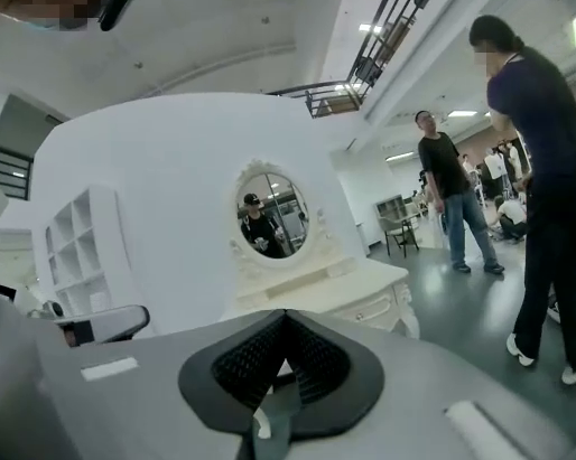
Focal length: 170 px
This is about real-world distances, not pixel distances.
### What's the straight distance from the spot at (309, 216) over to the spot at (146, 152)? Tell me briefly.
Roughly 51.3 in.

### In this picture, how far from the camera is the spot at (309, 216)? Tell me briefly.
Its depth is about 41.2 in.

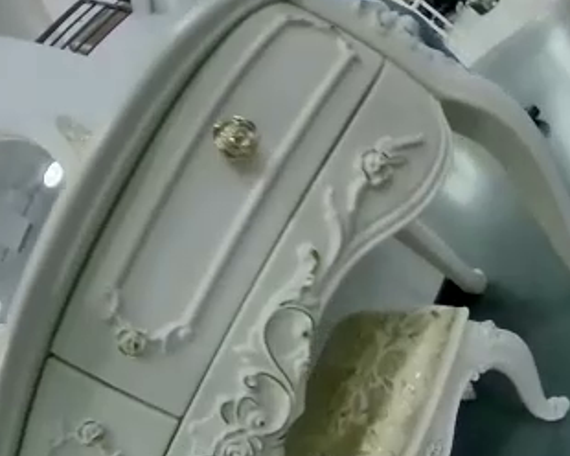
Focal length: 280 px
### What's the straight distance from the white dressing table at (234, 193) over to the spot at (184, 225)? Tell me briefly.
Roughly 1.7 in.

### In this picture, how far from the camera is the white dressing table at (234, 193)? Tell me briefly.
Its depth is about 8.2 in.

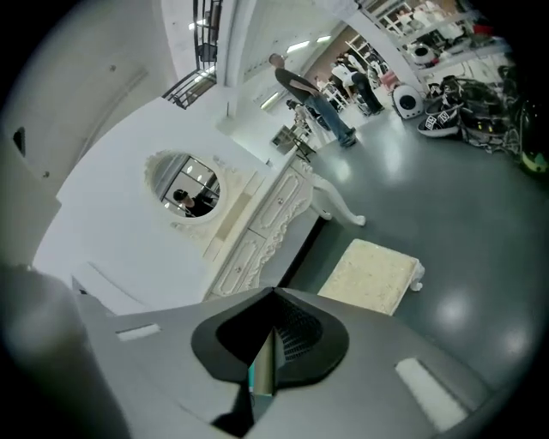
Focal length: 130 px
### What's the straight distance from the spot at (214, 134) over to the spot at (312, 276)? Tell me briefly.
Roughly 56.6 in.

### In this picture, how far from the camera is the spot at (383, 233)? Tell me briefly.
Its depth is about 29.4 in.

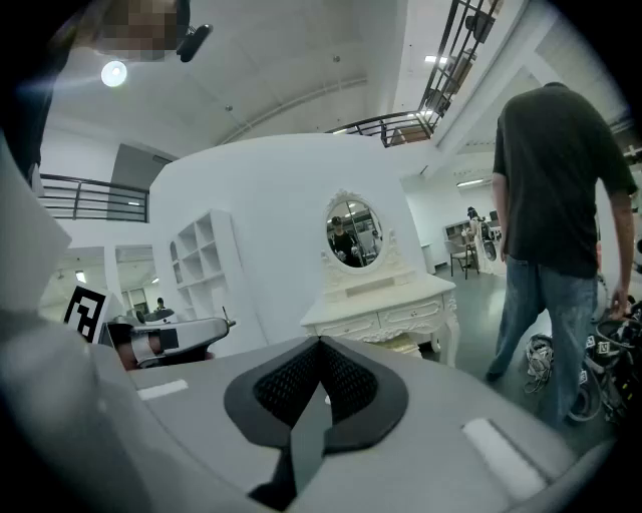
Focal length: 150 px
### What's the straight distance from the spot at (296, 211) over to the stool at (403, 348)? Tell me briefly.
Roughly 52.4 in.

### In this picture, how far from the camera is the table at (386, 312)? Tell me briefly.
Its depth is about 32.4 in.

